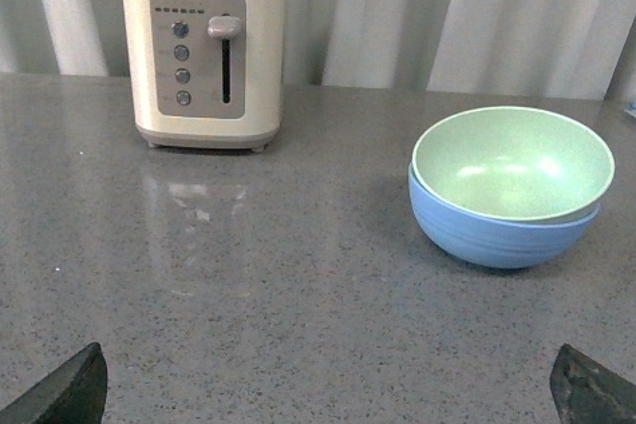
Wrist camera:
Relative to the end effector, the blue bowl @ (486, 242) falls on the right.
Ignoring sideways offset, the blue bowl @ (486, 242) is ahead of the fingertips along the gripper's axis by 23.2 centimeters.
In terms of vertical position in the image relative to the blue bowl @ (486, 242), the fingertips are further down.
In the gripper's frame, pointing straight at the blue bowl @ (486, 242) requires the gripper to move down.
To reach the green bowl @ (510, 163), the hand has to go right.
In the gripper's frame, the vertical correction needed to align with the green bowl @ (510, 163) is 8.6 centimeters down.
